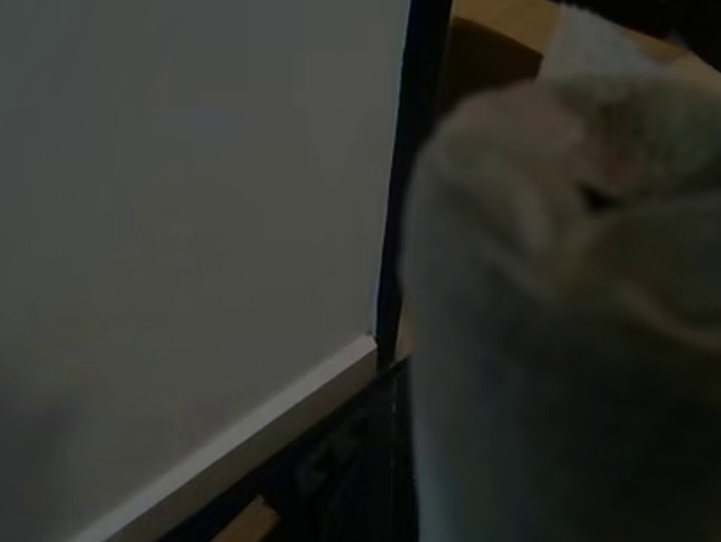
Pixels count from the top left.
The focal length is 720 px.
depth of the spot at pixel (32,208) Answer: Around 32 cm
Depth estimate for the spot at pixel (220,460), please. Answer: Around 61 cm
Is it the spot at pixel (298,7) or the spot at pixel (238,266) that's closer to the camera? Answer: The spot at pixel (298,7)
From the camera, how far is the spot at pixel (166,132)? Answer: Around 34 cm
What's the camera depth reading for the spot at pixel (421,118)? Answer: Around 43 cm
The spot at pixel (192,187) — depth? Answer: Around 38 cm
